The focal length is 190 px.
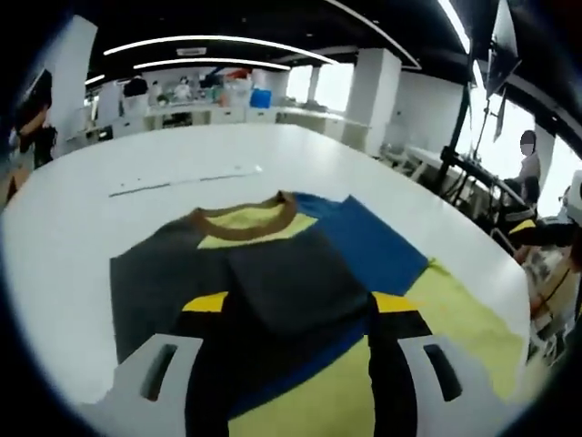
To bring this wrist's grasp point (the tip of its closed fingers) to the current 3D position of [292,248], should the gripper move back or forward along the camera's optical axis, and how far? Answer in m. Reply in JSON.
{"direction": "forward", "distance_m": 0.063}

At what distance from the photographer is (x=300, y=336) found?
11.4cm

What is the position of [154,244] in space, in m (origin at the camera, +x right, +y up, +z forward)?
(-0.147, -0.030, 0.154)

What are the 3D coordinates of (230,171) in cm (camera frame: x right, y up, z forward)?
(-12.5, 7.8, 33.1)

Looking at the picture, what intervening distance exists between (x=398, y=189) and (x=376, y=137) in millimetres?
3935

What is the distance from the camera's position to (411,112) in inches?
137.53

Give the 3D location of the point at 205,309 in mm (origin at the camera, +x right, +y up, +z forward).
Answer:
(-50, -50, 85)

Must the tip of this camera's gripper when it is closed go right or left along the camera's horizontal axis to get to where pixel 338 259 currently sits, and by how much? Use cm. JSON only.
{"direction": "right", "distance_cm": 4.2}

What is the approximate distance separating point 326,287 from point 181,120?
5.040 m

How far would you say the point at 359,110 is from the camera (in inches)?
142.10

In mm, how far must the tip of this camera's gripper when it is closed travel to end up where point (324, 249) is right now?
76

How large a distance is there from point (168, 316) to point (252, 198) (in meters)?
0.192

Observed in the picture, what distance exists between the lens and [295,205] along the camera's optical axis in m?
0.255

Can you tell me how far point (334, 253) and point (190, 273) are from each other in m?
0.138

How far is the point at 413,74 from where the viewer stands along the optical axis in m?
3.109

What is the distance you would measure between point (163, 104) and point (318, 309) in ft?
18.028

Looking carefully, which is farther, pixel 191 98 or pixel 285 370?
pixel 191 98

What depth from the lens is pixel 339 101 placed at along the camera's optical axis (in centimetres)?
444.9

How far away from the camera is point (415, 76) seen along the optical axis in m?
3.093

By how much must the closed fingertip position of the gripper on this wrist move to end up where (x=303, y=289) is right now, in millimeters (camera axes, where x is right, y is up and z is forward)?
(6, -11, 25)

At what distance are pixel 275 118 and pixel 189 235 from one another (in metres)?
2.354

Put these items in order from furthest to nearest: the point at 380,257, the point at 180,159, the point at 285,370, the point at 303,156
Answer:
the point at 303,156
the point at 180,159
the point at 380,257
the point at 285,370

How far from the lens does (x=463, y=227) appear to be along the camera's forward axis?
1.058ft

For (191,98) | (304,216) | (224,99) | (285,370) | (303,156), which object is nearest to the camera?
(285,370)

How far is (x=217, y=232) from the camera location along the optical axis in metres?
0.187

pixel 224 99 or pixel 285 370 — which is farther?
pixel 224 99

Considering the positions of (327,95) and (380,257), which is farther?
(327,95)
